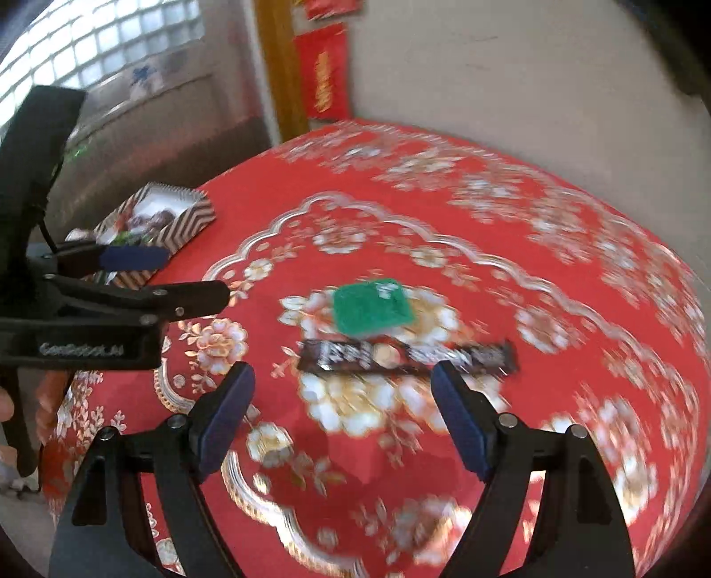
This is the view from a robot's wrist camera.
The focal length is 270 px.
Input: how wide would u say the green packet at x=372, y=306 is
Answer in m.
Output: 0.053 metres
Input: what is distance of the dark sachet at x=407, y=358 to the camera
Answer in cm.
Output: 16.6 centimetres
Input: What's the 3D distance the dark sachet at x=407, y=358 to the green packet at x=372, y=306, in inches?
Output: 1.7 inches
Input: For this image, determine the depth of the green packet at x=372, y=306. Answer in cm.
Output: 18.6 centimetres
